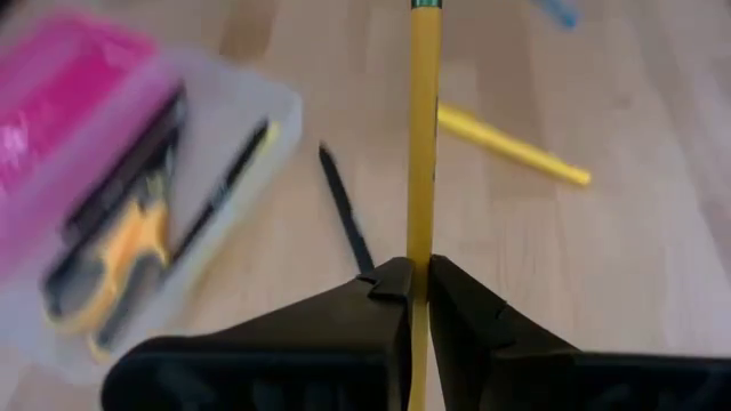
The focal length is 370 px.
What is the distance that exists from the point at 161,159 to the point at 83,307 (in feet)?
0.367

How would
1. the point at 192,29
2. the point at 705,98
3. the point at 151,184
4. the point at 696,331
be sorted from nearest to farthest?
the point at 696,331 → the point at 151,184 → the point at 705,98 → the point at 192,29

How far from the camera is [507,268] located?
0.239 m

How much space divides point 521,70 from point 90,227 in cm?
35.1

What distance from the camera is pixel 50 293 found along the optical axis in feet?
0.755

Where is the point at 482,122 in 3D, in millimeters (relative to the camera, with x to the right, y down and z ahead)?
(90, -68, 291)

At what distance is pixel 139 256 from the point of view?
0.238 m

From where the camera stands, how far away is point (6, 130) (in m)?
0.308

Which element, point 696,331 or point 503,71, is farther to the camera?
point 503,71

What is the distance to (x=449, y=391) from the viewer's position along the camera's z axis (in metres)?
0.077

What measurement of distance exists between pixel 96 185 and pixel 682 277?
40.3 centimetres

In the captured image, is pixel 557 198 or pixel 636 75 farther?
pixel 636 75

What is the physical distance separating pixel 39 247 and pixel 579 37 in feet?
1.507

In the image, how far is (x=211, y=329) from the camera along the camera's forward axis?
0.230 meters

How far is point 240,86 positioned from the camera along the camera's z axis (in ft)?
0.938

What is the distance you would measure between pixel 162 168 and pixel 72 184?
0.196 ft

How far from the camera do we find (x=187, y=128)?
0.299 metres

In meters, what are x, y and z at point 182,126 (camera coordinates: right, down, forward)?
(-0.151, -0.067, 0.298)

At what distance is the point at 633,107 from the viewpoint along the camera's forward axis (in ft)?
0.954

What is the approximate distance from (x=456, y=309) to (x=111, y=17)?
46.8 cm

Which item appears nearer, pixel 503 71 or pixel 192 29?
pixel 503 71

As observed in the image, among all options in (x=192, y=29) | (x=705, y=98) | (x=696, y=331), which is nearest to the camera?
(x=696, y=331)

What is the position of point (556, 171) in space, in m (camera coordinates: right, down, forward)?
(0.135, -0.027, 0.264)
